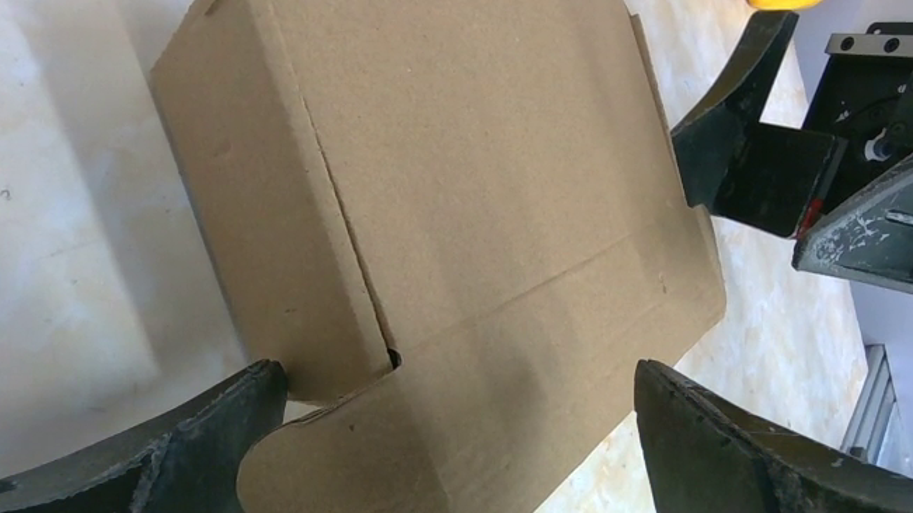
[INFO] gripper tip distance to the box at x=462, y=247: 32 mm
